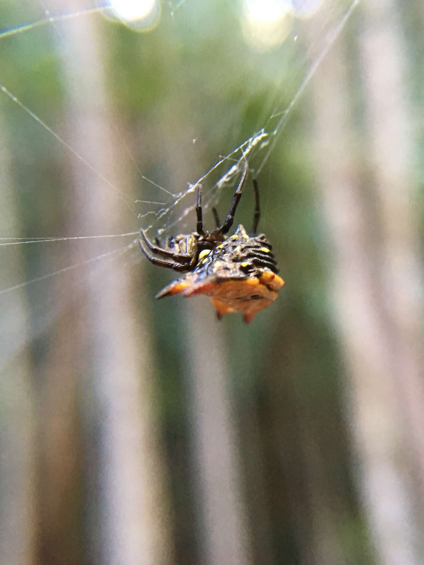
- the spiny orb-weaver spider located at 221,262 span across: 1.2 centimetres
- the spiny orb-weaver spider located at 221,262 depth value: 3.0 centimetres
